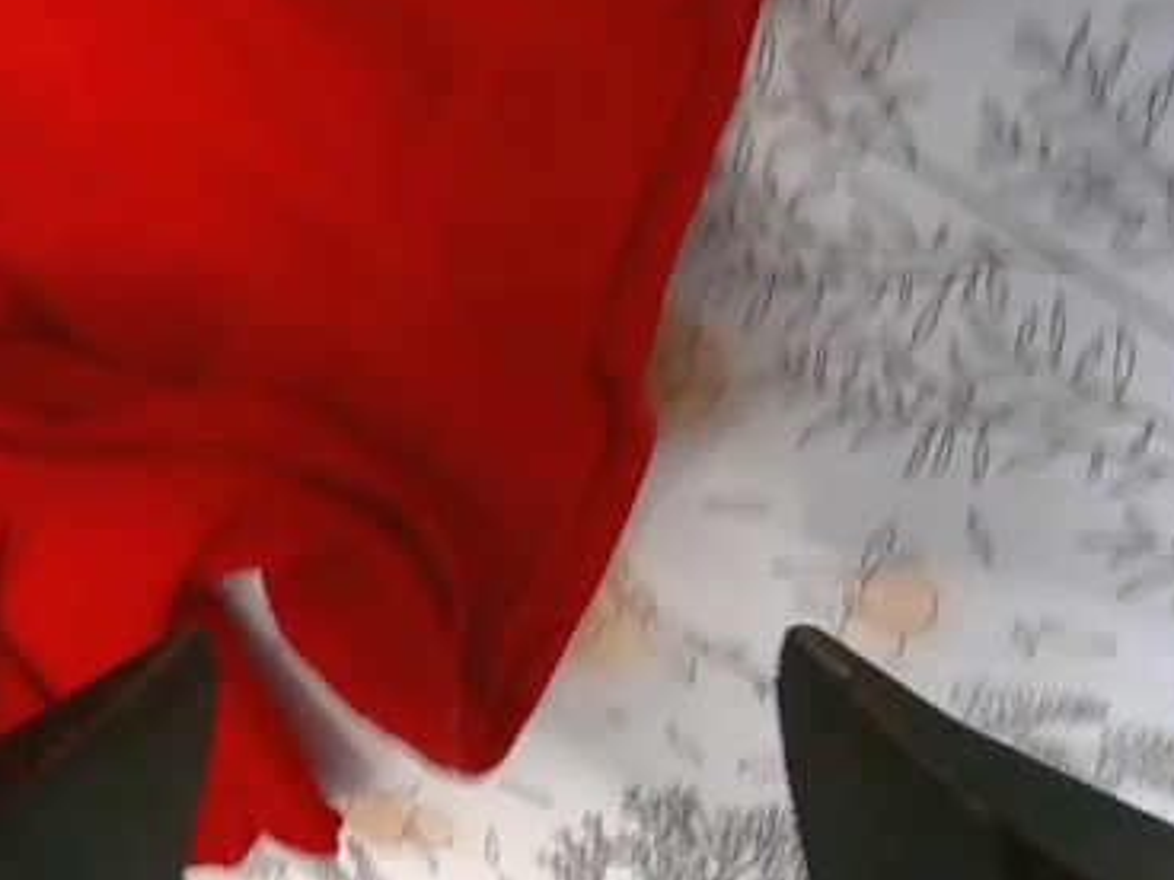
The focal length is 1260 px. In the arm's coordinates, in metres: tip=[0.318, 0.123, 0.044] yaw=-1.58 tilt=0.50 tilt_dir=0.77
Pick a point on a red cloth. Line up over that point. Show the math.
Red cloth: pixel (90, 167)
Going straight down, the gripper lands at: (554, 561)
Error right in the picture ≈ -0.064 m
Error up in the picture ≈ 0.047 m
Picture right, in the arm's axes = (cos(yaw), sin(yaw)) = (cos(-1.58), sin(-1.58)) = (-0.009, -1.000)
Picture up, in the arm's axes = (-sin(yaw), cos(yaw)) = (1.000, -0.009)
Move = error right * picture right + error up * picture up = -0.064 * (-0.009, -1.000) + 0.047 * (1.000, -0.009) = (0.048, 0.064) m
Target = tip + move = (0.318, 0.123) + (0.048, 0.064) = (0.366, 0.187) m
Length of the move = sqrt(0.048^2 + 0.064^2) = 0.080 m
Lined up before moving (within 0.02 m)? 0.080 >= 0.02, so no
